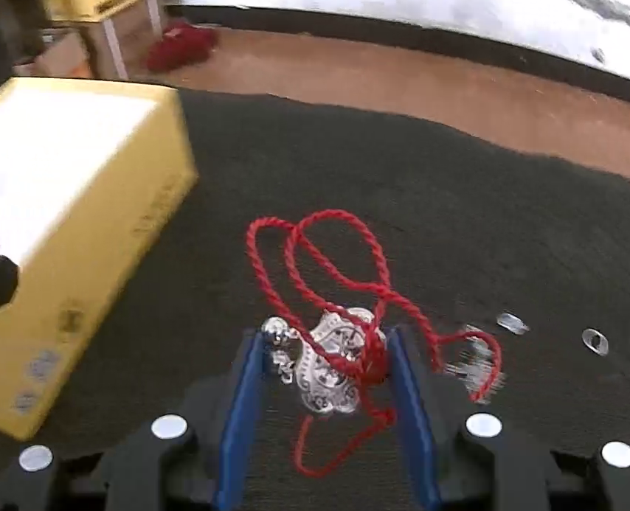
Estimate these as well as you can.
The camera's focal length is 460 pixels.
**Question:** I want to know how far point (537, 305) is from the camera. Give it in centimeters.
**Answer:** Looks like 35.0 centimeters.

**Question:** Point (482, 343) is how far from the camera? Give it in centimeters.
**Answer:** Roughly 33.1 centimeters.

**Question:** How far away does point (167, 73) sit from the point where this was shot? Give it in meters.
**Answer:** 1.458 meters.

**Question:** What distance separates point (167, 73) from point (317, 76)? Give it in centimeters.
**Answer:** Straight line: 54.3 centimeters.

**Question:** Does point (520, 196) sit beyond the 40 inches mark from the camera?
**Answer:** no

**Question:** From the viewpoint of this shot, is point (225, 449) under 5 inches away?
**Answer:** yes

